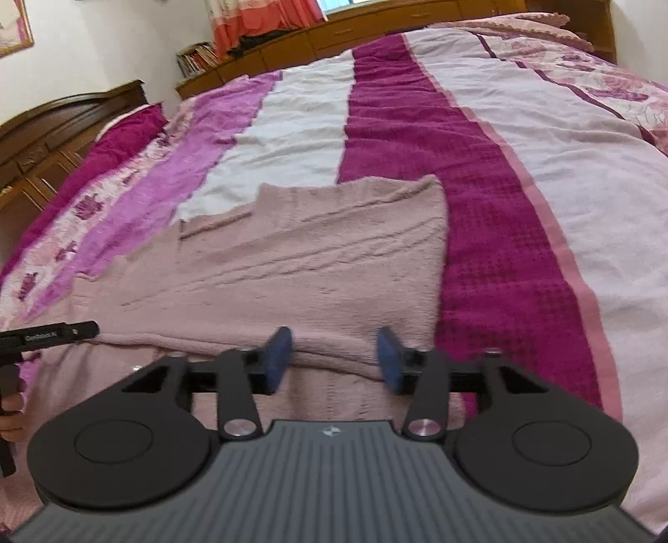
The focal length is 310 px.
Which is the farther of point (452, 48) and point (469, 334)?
point (452, 48)

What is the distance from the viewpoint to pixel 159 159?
1.002m

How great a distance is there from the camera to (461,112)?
37.7cm

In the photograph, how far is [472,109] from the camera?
0.370 m

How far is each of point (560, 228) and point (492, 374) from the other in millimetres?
165

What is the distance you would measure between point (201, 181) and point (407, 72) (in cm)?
56.2

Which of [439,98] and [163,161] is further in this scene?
[163,161]

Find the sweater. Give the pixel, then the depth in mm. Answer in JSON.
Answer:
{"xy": [301, 267], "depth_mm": 238}

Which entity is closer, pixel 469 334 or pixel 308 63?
pixel 469 334

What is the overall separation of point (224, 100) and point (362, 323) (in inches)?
44.96

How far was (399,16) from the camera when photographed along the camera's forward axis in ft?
5.619

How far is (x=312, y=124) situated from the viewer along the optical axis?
55.5 centimetres

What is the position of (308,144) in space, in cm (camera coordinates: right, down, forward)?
(-3.8, -17.6, 44.8)

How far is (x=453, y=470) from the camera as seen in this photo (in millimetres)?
42

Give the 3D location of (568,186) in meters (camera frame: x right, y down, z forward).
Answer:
(0.197, -0.062, 0.202)

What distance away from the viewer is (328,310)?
194 mm

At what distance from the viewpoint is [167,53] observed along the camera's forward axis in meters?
1.998

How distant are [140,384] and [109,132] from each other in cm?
152.1
